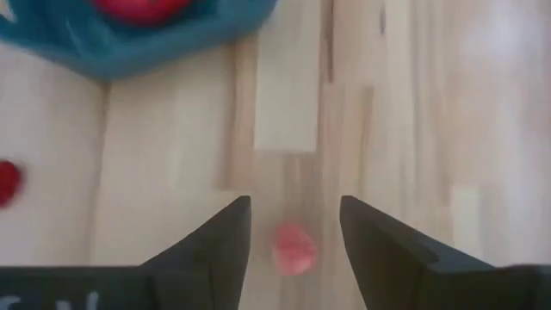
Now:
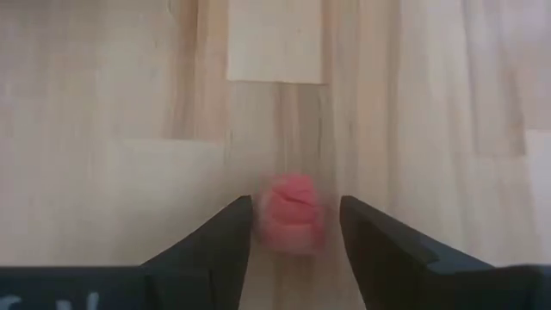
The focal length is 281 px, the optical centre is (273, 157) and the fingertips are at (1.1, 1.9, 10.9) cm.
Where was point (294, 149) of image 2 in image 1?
[295, 200]
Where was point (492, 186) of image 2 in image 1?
[426, 226]
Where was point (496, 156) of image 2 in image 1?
[430, 204]
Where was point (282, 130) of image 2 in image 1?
[288, 186]
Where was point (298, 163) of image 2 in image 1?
[297, 210]
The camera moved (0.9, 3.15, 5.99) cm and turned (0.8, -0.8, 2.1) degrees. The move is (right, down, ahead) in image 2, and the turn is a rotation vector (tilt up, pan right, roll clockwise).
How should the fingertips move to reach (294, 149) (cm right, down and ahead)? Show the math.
In image 1: (295, 200)
Lens distortion: small
With the camera's turn undone = (295, 200) rotated by (-0.8, 0.8, -2.1) degrees = (301, 203)
Parallax in y = 203 - 149 = 54 px
Pixels from centre = 203 - 157 = 46 px
Depth = (focal length * move down - pixels from centre * move ahead) / parallax = (281 * 3.15 - 46 * 5.99) / 54 = (885.15 - 275.54) / 54 = 609.61 / 54 = 11.3 cm
Right of the camera = (x - centre x) * depth / focal length = (294 - 273) * 11.3 / 281 = 0.8 cm
Down from the camera = (y - centre y) * depth / focal length = (149 - 157) * 11.3 / 281 = -0.3 cm
From the fingertips = (right, down, depth) - fingertips = (0.8, -0.3, 11.3) - (1.1, 1.9, 10.9) = (-0.3, -2.2, 0.4) cm
Would the fingertips close on that exact spot? no
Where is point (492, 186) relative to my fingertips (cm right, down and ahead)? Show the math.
In image 1: (426, 226)
Lens distortion: small
With the camera's turn undone = (426, 226) rotated by (-0.8, 0.8, -2.1) degrees = (434, 225)
Parallax in x = 434 - 492 = -58 px
Pixels from centre = 434 - 273 = 161 px
Depth = (focal length * move right - pixels from centre * move ahead) / parallax = (281 * 0.9 - 161 * 5.99) / (-58) = (252.9 - 964.39) / (-58) = -711.49 / (-58) = 12.3 cm
Right of the camera = (x - centre x) * depth / focal length = (492 - 273) * 12.3 / 281 = 9.6 cm
Down from the camera = (y - centre y) * depth / focal length = (186 - 157) * 12.3 / 281 = 1.3 cm
From the fingertips = (right, down, depth) - fingertips = (9.6, 1.3, 12.3) - (1.1, 1.9, 10.9) = (8.5, -0.6, 1.4) cm
Would the fingertips close on that exact spot? no
